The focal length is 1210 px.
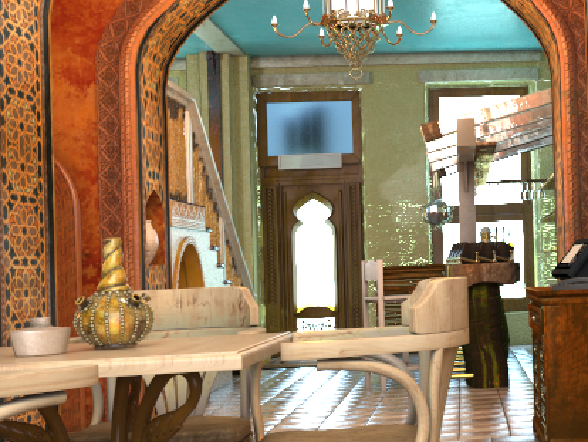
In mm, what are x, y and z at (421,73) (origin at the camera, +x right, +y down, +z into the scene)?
(1847, -2203, 18228)

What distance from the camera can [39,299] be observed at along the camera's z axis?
27.4 ft

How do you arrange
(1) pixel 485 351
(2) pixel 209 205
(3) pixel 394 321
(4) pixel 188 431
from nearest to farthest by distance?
(4) pixel 188 431 → (1) pixel 485 351 → (2) pixel 209 205 → (3) pixel 394 321

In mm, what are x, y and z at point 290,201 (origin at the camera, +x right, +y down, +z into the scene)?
(-9, -293, 18732)

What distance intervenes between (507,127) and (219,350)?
9.79 metres

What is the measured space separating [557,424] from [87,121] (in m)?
5.31

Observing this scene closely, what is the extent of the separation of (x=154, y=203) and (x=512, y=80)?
8062 mm

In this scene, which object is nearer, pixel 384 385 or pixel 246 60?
pixel 384 385

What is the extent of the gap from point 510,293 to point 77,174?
8.87 meters

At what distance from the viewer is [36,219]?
27.4 feet

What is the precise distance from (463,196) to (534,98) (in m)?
1.69

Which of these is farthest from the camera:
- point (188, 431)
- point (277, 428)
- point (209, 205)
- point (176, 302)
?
point (209, 205)

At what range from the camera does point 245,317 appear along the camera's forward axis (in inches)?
196

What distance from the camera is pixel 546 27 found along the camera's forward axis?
1070 centimetres

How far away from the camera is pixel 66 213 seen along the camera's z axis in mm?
10821

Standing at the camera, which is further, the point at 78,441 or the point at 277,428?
the point at 277,428

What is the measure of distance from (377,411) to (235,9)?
6499 mm

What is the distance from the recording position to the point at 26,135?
27.1ft

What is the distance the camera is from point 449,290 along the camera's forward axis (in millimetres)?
3735

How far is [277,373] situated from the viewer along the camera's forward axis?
1559 centimetres

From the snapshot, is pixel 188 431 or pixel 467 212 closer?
pixel 188 431

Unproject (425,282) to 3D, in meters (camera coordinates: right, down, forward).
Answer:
(0.45, 0.21, 4.19)

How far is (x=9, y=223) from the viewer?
7905 millimetres
